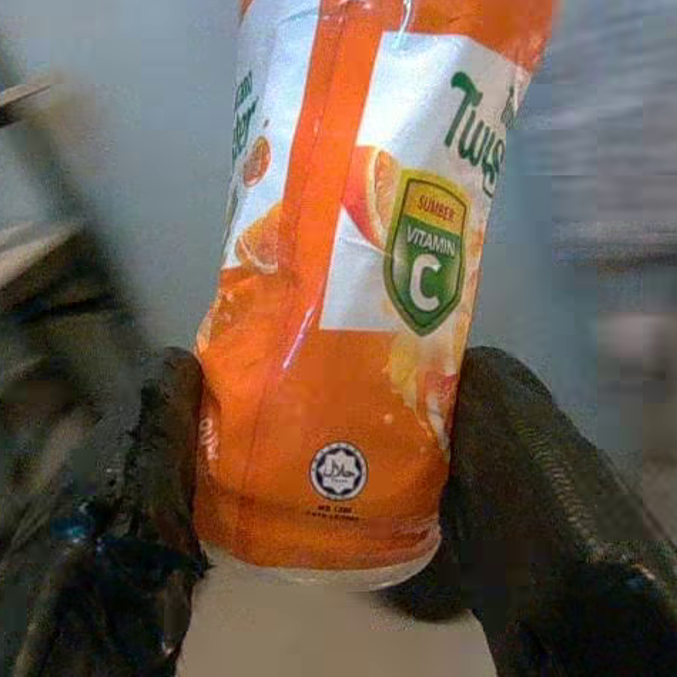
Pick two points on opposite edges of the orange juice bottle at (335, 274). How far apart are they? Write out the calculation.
Real size ≈ 3.7 cm
Opposite edges: (221, 259), (476, 293)
Size in the image = √((476 - 221)² + (293 - 259)²) = 257 px
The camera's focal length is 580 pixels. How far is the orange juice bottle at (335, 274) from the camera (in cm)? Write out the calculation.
Depth = focal length · real size / size in the image = 580 · 3.7 / 257 = 8.4 cm
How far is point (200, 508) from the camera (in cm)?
8.5
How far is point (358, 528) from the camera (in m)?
0.082
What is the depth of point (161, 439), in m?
0.073
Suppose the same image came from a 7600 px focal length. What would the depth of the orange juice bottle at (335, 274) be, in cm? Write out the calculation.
Depth = focal length · real size / size in the image = 7600 · 3.7 / 257 = 109.4 cm
